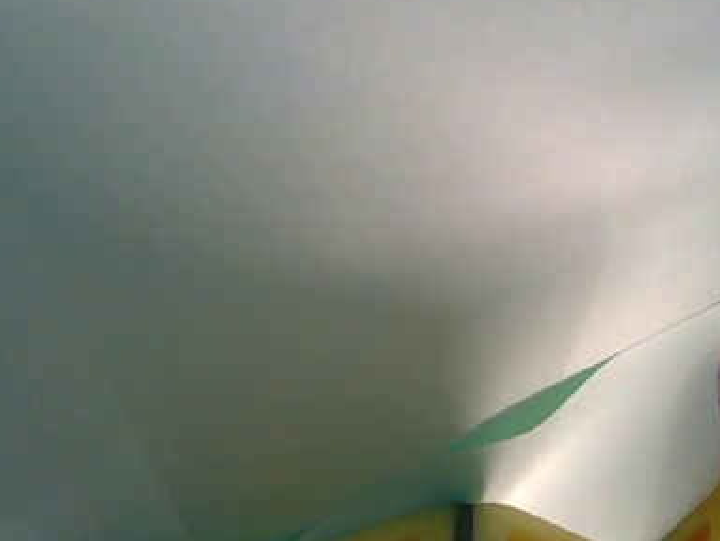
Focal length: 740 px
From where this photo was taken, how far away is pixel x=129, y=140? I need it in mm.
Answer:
About 48 mm.
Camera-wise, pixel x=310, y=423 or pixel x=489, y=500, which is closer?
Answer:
Closer: pixel x=310, y=423
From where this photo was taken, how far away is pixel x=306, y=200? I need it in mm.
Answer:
That's 57 mm.
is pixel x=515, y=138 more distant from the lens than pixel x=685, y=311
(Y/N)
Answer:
N
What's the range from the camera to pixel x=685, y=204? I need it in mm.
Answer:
Close to 83 mm.
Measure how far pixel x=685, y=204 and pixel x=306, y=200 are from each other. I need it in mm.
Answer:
About 50 mm, straight-line.
